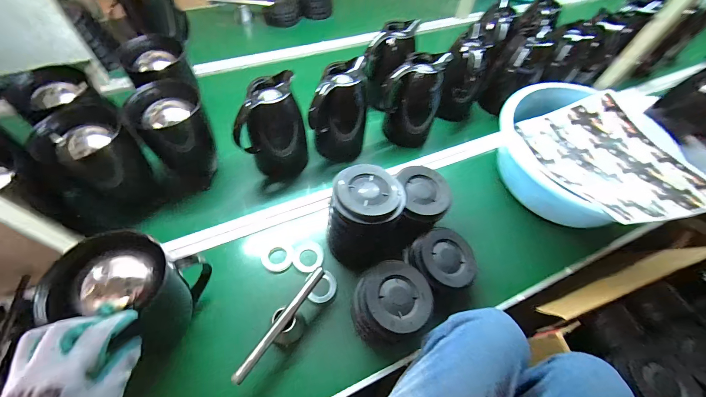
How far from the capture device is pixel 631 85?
1016mm

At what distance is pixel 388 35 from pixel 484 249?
0.609 meters

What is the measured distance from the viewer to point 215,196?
0.685 m

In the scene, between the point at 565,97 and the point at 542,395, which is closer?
the point at 542,395

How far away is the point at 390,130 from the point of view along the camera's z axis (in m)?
0.769

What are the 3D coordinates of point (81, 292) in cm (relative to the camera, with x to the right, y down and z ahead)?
(-31.9, 11.1, 35.0)

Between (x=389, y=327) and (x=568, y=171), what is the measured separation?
53.0cm

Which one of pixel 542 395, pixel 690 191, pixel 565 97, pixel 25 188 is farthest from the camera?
pixel 565 97

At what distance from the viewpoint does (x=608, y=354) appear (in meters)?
0.670

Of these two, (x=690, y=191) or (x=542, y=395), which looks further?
(x=690, y=191)

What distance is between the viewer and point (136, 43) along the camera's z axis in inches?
23.39

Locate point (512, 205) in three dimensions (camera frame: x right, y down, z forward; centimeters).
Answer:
(38.9, 1.8, 72.6)

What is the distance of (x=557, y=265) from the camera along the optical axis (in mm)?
684

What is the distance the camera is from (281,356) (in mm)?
507

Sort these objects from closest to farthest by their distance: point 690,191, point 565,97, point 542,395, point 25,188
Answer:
point 542,395, point 25,188, point 690,191, point 565,97

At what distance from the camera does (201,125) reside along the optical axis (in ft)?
2.013

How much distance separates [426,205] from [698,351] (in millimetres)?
579

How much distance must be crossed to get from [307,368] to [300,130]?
0.456 meters

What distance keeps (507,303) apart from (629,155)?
1.417ft

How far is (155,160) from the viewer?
1.932ft

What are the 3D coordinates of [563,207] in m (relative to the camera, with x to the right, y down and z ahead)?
(0.418, 0.018, 0.592)

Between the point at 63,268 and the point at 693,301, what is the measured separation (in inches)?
41.77

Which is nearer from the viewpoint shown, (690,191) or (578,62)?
(690,191)
